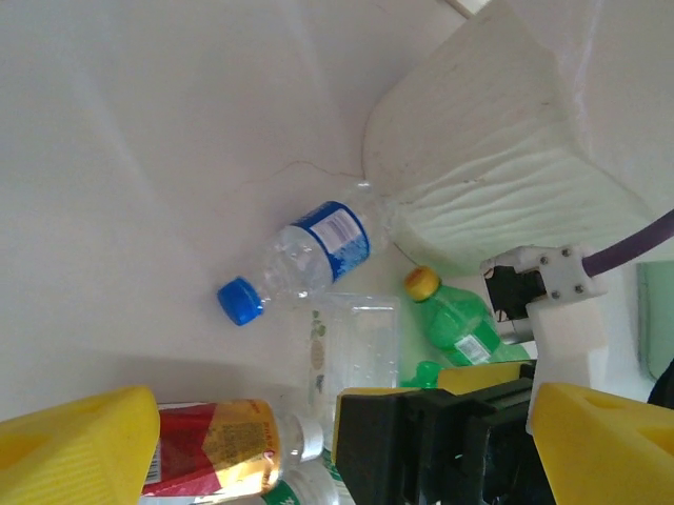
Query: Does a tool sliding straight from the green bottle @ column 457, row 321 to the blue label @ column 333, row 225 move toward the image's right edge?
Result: No
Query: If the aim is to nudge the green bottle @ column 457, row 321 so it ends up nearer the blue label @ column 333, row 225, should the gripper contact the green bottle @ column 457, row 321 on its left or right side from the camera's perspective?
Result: Right
